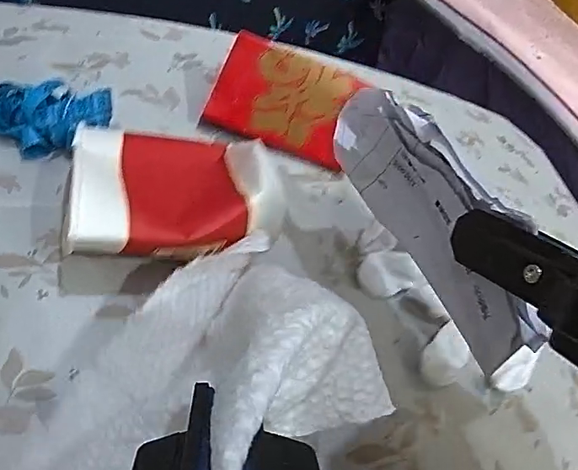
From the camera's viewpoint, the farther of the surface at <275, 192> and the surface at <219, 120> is the surface at <219, 120>.
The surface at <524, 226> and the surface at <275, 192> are 9.5 cm apart.
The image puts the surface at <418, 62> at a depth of 78.8 cm.
